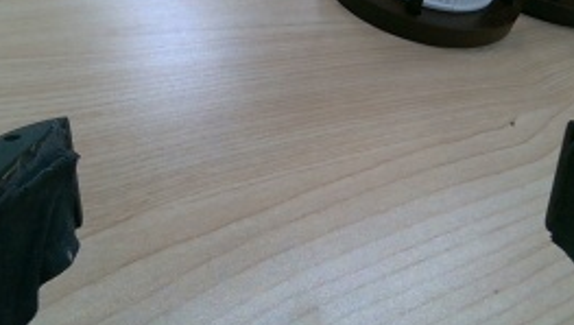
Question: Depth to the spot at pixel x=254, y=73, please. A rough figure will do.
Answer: Roughly 19 centimetres from the viewpoint.

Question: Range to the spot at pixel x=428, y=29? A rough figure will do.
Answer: 23 centimetres from the camera.

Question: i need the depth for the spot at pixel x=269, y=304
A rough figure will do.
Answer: Roughly 13 centimetres from the viewpoint.

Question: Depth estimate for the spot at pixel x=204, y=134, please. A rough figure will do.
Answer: It's 17 centimetres away.

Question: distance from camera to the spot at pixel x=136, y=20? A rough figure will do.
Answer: 20 centimetres or so.

